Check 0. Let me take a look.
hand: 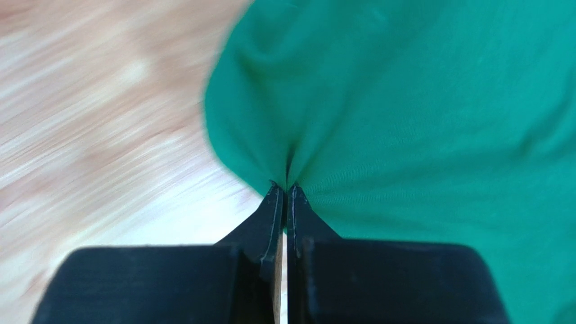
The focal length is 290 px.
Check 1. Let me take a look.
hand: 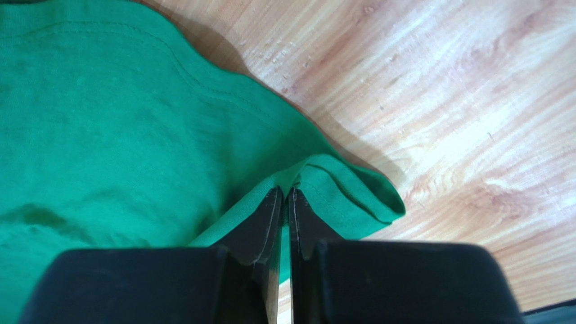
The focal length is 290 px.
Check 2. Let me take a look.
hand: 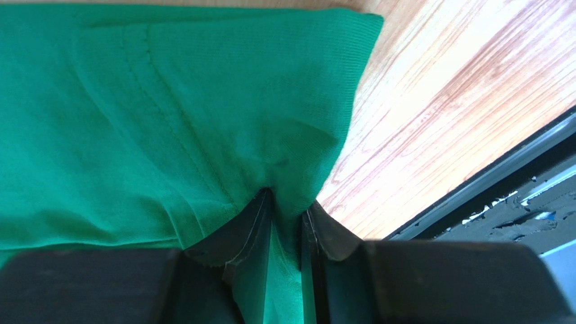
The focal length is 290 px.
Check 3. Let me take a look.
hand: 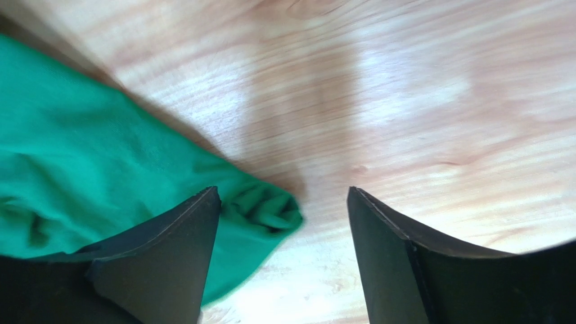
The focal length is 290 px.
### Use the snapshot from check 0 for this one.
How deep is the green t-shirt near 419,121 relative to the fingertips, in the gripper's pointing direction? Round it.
approx. 0.07 m

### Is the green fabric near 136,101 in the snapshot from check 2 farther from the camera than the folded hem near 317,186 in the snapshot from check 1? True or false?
false

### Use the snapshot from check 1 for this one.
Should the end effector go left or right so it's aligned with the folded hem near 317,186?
right

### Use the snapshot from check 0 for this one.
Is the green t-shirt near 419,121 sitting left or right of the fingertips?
right

